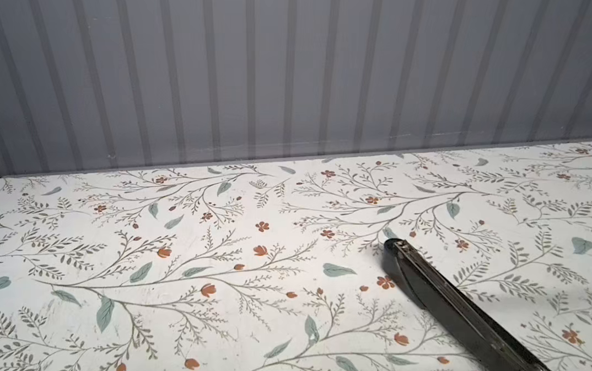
From where the picture was taken, the long black stapler located at (468, 332) is about 319 mm away.
The distance separating the point at (237, 63) and the long black stapler located at (468, 332) is roughly 405 mm.
The depth of the point at (548, 298) is 385 mm.
